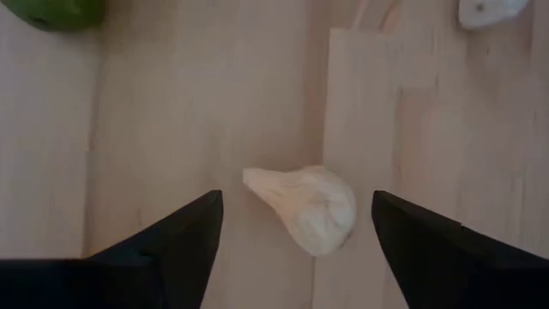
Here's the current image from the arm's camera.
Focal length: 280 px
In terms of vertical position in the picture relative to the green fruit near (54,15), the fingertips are further down.
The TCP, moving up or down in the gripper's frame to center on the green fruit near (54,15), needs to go 7.5 centimetres up.
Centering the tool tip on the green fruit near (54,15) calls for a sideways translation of 12.1 centimetres to the left.
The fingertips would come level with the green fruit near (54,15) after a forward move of 5.6 centimetres.
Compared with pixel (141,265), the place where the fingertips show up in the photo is higher.
